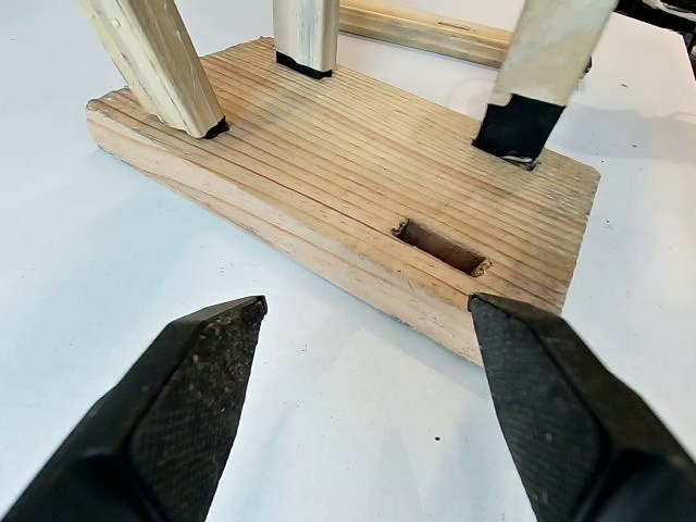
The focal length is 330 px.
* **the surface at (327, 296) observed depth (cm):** 16
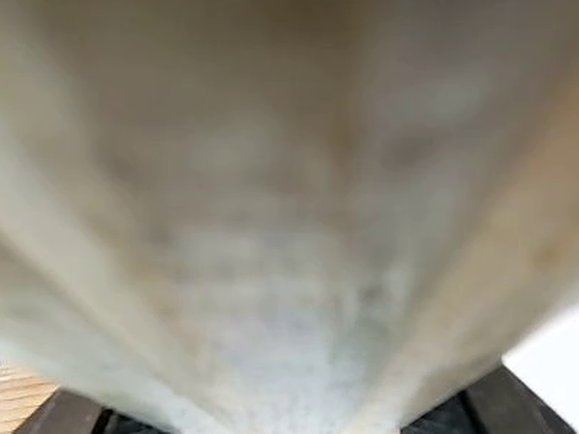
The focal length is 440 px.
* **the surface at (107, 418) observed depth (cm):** 6
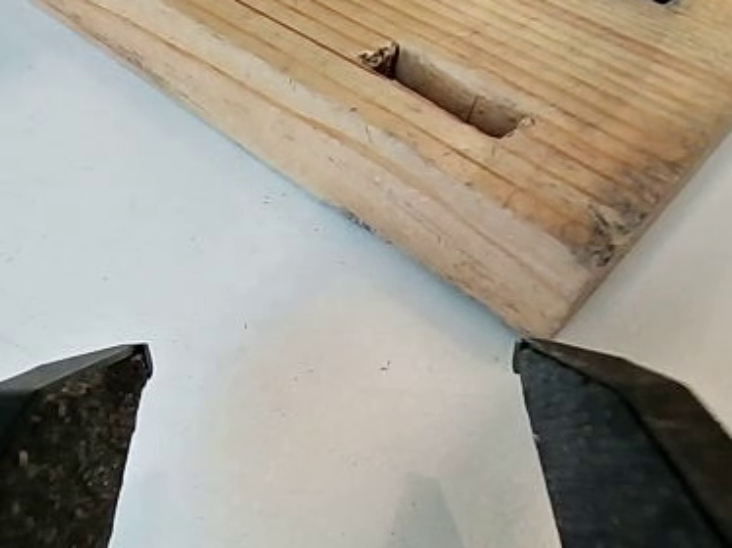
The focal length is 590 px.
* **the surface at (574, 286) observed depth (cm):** 12
